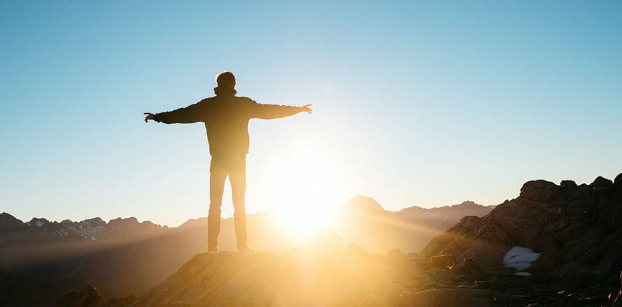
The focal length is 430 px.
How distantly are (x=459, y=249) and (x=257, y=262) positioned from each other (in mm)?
22056

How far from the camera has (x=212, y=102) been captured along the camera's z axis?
12.2 meters

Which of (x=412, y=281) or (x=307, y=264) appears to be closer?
(x=307, y=264)

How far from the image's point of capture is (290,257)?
11.6m

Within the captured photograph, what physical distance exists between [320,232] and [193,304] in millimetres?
4292

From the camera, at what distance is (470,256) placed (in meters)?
26.6

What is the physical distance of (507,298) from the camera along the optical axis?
1072 cm

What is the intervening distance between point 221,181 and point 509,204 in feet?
83.1

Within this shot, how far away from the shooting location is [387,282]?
1192 centimetres

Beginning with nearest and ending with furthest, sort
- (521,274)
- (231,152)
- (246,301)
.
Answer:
(246,301) → (231,152) → (521,274)

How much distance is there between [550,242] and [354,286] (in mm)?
17870

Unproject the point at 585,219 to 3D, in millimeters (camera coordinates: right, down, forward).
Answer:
(14673, 3502, 22984)

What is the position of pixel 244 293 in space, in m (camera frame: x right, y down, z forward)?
(-1.55, 3.25, 9.99)

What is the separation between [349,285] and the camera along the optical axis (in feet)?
35.8

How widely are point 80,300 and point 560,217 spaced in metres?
25.3

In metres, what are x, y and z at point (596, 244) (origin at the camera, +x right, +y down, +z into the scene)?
(13.26, 4.22, 19.94)

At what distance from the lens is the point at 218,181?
12070 mm

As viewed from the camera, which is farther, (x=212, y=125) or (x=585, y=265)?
(x=585, y=265)

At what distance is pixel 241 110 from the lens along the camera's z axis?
484 inches

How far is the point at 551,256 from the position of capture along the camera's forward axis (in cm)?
1991

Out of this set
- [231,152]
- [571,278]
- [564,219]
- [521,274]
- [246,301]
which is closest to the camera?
[246,301]

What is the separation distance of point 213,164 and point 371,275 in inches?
215

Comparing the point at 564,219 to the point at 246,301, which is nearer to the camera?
the point at 246,301
